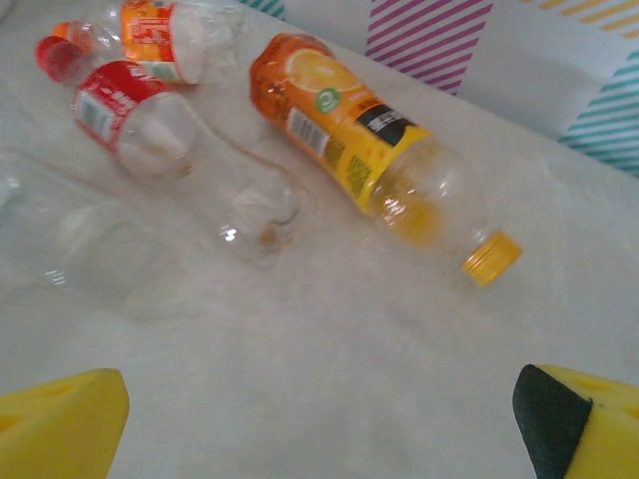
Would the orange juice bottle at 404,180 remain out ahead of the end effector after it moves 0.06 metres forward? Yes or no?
Yes.
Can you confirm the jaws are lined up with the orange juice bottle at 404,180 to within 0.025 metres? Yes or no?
No.
